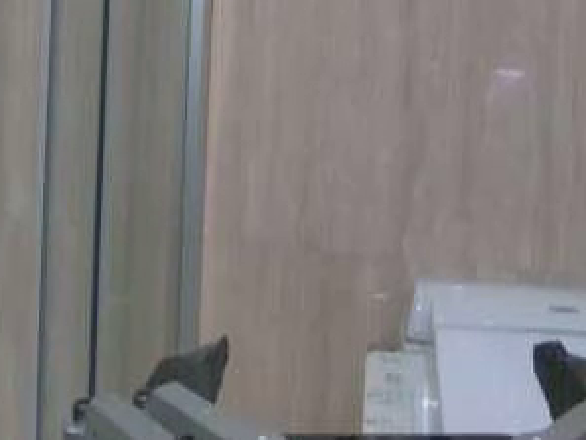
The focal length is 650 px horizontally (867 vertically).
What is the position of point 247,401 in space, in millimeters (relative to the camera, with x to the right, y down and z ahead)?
(-76, 239, 1165)

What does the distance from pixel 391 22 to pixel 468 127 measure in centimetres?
19.1

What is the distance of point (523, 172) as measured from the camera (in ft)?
3.56

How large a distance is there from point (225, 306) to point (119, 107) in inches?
16.37

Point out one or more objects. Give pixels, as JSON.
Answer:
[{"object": "lid", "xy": [581, 373]}]

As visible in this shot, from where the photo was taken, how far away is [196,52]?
3.626ft

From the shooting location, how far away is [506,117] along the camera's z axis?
1080 millimetres

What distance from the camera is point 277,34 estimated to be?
3.644 ft

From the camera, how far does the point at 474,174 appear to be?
1.10 meters

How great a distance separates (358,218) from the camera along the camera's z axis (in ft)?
3.69

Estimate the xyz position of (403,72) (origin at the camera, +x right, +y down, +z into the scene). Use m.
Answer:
(0.193, -0.192, 1.091)

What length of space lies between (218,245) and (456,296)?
447mm

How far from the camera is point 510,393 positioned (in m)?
0.75

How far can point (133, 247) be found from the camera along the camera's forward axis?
0.93 meters

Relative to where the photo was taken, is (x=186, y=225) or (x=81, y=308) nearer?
(x=81, y=308)

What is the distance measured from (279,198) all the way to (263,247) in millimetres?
71

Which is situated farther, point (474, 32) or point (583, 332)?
point (474, 32)
